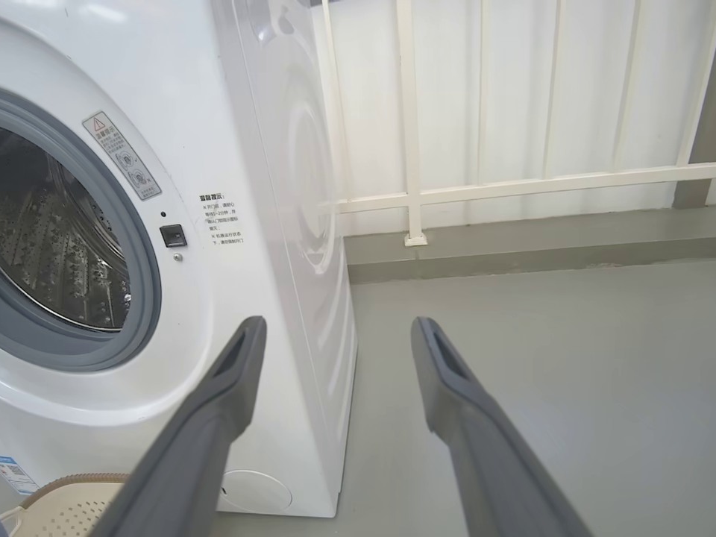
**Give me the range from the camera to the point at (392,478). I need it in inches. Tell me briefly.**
21.9 inches from the camera.

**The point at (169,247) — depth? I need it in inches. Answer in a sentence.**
It's about 13.1 inches away.

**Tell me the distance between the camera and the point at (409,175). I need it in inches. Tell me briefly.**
Maybe 39.8 inches.

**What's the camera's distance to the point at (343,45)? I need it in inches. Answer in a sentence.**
The camera is 35.1 inches from the point at (343,45).

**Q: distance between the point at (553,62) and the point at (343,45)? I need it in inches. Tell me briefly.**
20.0 inches or so.

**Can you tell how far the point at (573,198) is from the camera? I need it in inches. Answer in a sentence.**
The point at (573,198) sits about 43.6 inches away.

